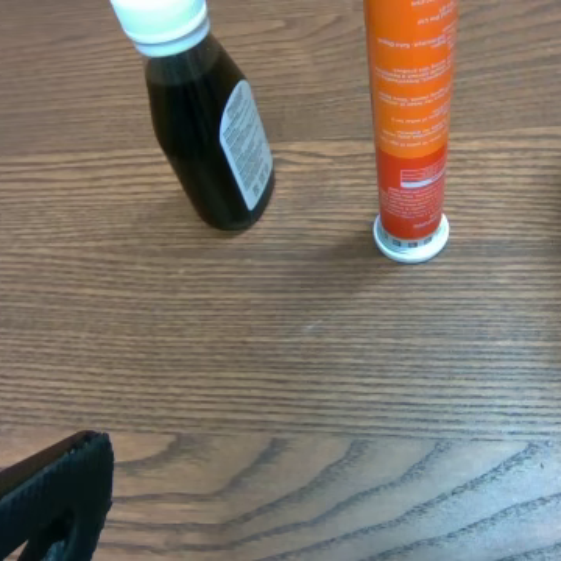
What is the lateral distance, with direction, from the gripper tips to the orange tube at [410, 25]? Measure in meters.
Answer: right: 0.016 meters
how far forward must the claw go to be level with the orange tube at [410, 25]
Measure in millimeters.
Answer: 84 millimeters
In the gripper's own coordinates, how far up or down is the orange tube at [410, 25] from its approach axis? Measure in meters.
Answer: up: 0.075 meters
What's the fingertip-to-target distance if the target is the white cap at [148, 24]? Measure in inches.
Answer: 6.1 inches
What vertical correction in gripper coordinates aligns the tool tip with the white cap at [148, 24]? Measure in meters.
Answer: up: 0.076 meters
